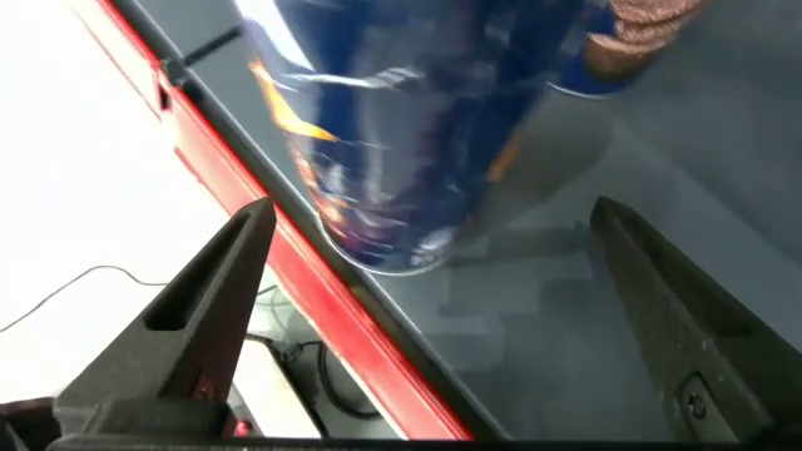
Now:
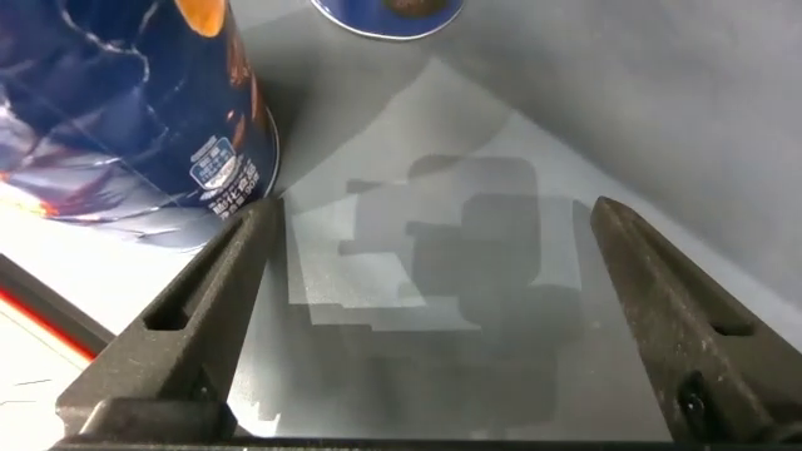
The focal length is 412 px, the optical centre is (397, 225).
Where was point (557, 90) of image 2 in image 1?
[718, 153]
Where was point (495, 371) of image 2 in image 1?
[633, 370]
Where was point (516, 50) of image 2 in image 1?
[684, 115]
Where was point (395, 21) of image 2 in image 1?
[588, 81]
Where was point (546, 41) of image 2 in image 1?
[713, 111]
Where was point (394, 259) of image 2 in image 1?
[559, 262]
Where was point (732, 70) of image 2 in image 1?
out of view
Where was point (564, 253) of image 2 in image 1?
hidden
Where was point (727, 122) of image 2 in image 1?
out of view
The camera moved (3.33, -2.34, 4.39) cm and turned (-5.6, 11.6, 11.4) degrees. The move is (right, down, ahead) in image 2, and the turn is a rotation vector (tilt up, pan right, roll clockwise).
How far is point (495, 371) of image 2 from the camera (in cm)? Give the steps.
Match in image 1: (633, 370)
Lens distortion: small
With the camera's turn undone = (633, 370) rotated by (5.6, -11.6, -11.4) degrees = (546, 280)
Disparity in y = 280 - 371 = -91 px
Pixels from centre = 280 - 225 = 55 px
Depth = (focal length * move down - pixels from centre * move ahead) / disparity = (412 * (-2.34) - 55 * 4.39) / (-91) = (-964.08 - 241.45) / (-91) = -1205.53 / (-91) = 13.2 cm
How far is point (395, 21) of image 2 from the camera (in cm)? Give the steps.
Match in image 1: (588, 81)
Lens distortion: small
With the camera's turn undone = (588, 81) rotated by (5.6, -11.6, -11.4) degrees = (466, 18)
Disparity in x = 466 - 395 = 71 px
Pixels from centre = 466 - 397 = 69 px
Depth = (focal length * move right - pixels from centre * move ahead) / disparity = (412 * 3.33 - 69 * 4.39) / 71 = (1371.96 - 302.91) / 71 = 1069.05 / 71 = 15.1 cm
